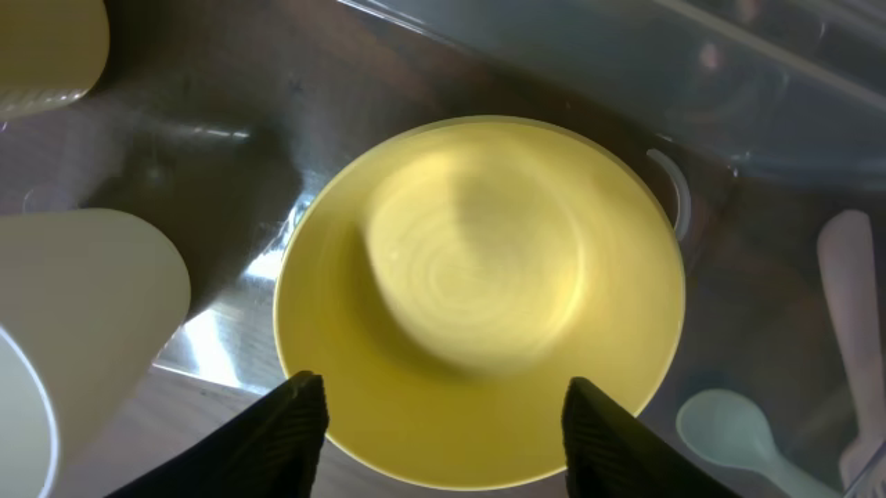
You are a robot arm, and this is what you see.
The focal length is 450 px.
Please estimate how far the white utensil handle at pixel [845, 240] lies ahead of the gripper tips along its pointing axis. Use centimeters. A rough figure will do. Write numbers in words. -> nine centimetres
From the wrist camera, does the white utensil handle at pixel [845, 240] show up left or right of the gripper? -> right
